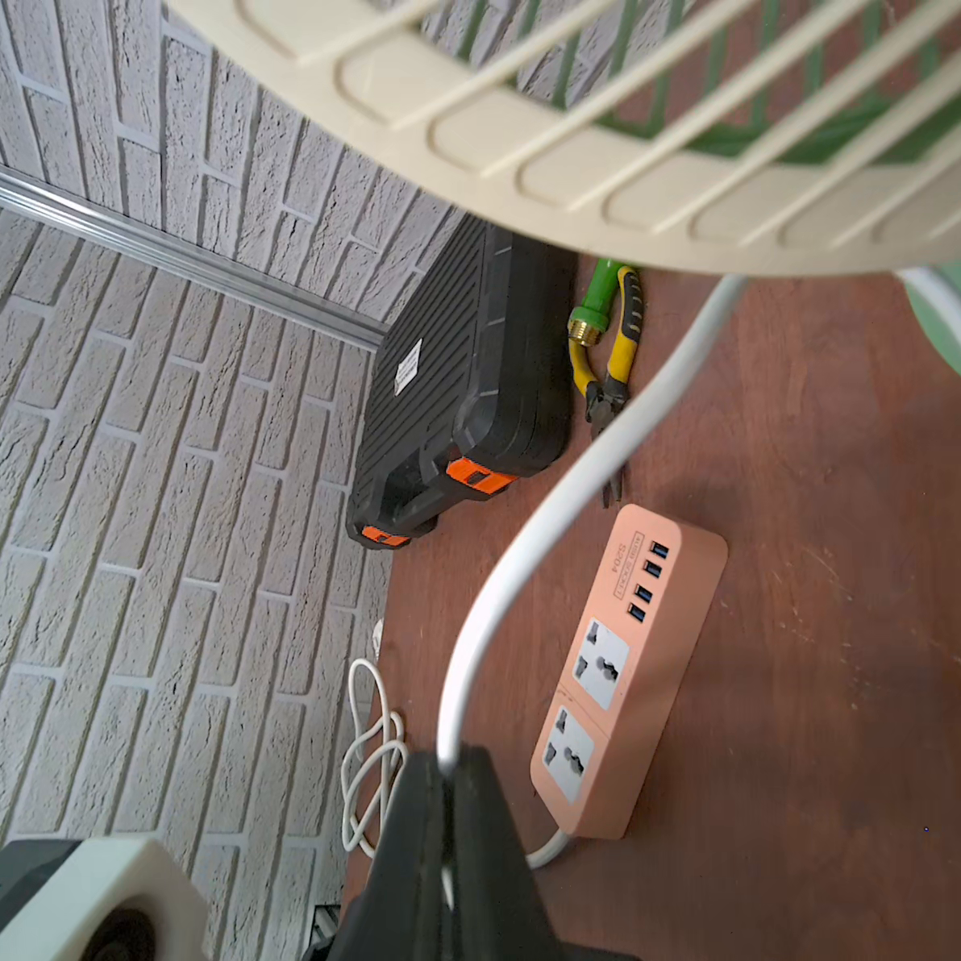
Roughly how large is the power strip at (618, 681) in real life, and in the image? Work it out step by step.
Real size ~ 15.8 cm
Edges: (564, 832), (677, 521)
Size in the image = sqrt((677 - 564)**2 + (832 - 521)**2) = 331 px
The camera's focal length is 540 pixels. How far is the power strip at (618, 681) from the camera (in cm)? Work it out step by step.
Distance = focal length * real size / size in the image = 540 * 15.8 / 331 = 25.8 cm
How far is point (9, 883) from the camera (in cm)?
14.1
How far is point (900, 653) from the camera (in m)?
0.191
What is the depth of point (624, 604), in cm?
27.7
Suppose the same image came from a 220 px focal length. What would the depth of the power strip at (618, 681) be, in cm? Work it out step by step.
Distance = focal length * real size / size in the image = 220 * 15.8 / 331 = 10.5 cm
